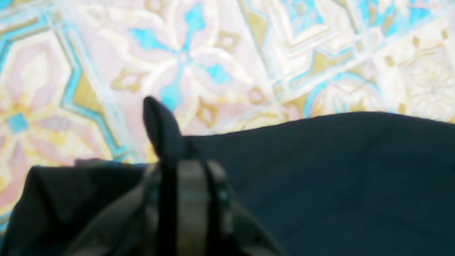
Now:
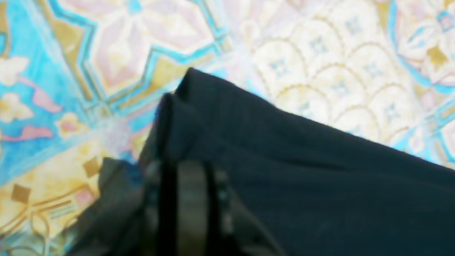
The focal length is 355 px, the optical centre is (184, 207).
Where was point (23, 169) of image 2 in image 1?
out of view
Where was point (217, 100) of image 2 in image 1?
hidden
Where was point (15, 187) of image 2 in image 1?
out of view
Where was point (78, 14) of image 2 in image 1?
out of view
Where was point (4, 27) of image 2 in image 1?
out of view
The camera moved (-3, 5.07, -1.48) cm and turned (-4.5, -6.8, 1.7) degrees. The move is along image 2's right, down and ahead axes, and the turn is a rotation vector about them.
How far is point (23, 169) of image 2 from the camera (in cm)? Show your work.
In image 1: out of view, so can't triangulate
Estimated depth ~ 15.7 cm
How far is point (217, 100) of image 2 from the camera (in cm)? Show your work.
In image 1: hidden, so can't triangulate
Estimated depth ~ 17.2 cm
